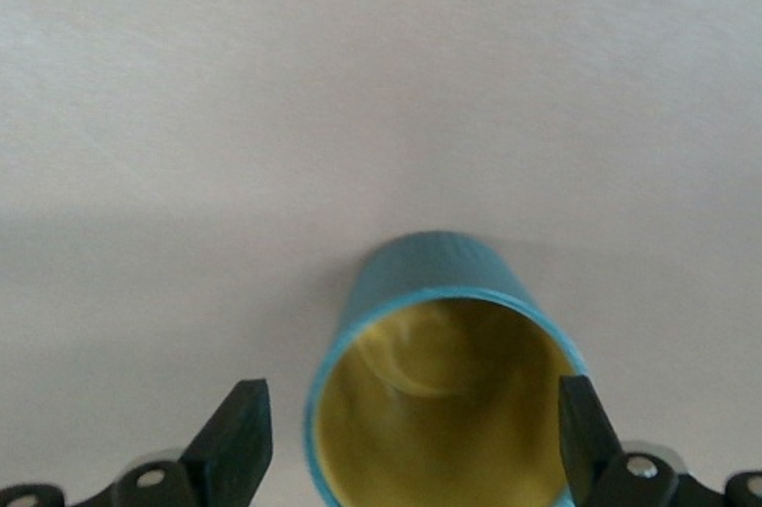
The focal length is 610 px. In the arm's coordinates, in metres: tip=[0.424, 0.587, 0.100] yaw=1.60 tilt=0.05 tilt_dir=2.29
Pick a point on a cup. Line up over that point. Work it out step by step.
Cup: pixel (431, 413)
Going straight down, the gripper lands at: (418, 297)
Error right in the picture ≈ 0.004 m
Error up in the picture ≈ -0.045 m
Picture right, in the arm's axes = (cos(yaw), sin(yaw)) = (cos(1.60), sin(1.60)) = (-0.029, 1.000)
Picture up, in the arm's axes = (-sin(yaw), cos(yaw)) = (-1.000, -0.029)
Move = error right × picture right + error up × picture up = 0.004 × (-0.029, 1.000) + (-0.045) × (-1.000, -0.029) = (0.045, 0.005) m
New position = tip + move = (0.424, 0.587) + (0.045, 0.005) = (0.469, 0.592) m
Distance to move = √(0.045² + 0.005²) = 0.045 m
Lined up to begin with (within 0.02 m)? 0.045 ≥ 0.02, so no
